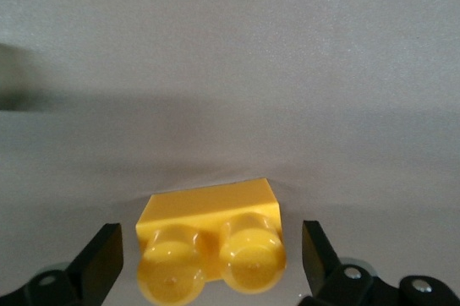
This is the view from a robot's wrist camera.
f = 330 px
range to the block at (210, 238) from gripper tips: 2.5 centimeters
